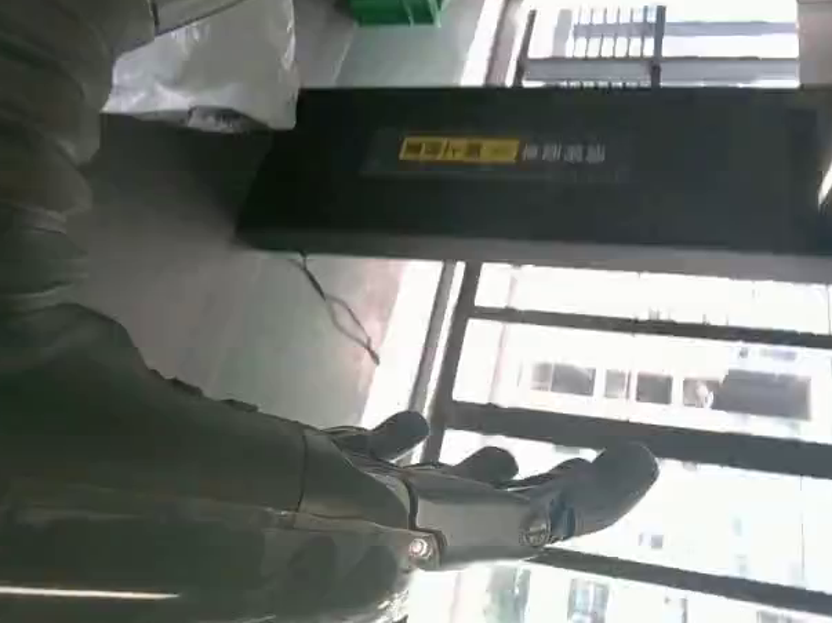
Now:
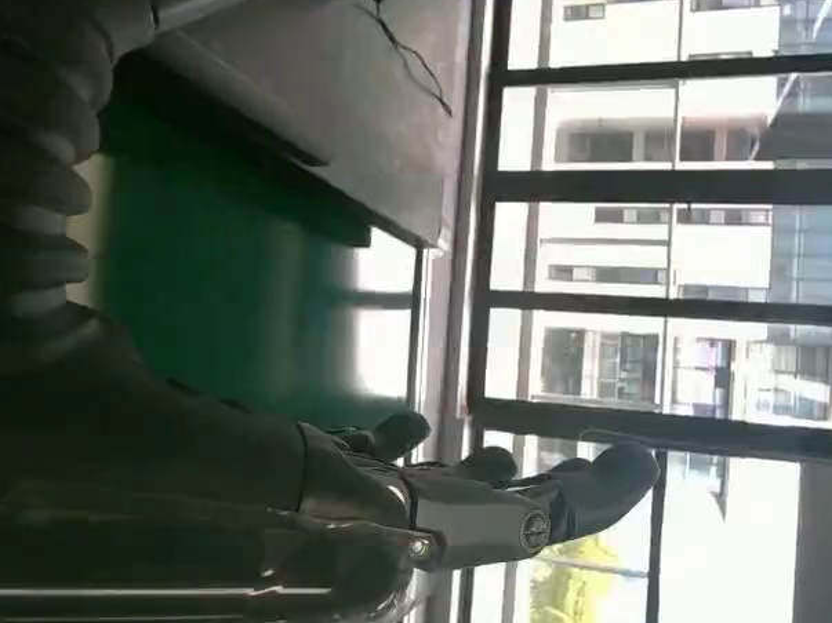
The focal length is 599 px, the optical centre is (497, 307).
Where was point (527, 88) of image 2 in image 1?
[493, 322]
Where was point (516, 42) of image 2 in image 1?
[486, 283]
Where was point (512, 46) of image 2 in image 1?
[481, 286]
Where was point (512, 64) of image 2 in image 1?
[479, 301]
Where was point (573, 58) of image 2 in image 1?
[538, 304]
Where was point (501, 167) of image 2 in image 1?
[455, 396]
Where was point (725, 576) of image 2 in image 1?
out of view
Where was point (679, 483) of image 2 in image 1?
out of view
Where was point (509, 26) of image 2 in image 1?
[481, 266]
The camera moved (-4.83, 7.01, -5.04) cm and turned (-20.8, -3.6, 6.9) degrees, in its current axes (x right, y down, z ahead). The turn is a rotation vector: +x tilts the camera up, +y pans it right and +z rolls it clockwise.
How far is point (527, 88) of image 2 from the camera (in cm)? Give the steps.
Match in image 1: (493, 322)
Lens distortion: small
With the camera's turn undone = (493, 322) rotated by (20.8, 3.6, -6.9) degrees = (520, 95)
Parallax in x = 520 − 527 = -7 px, too small to triangulate
Depth by eye ≈ 309.0 cm
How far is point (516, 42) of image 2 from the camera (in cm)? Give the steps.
Match in image 1: (486, 283)
Lens distortion: small
With the camera's turn undone = (486, 283) rotated by (20.8, 3.6, -6.9) degrees = (508, 51)
Parallax in y = 51 − 42 = 9 px, too small to triangulate
Depth by eye ≈ 316.4 cm
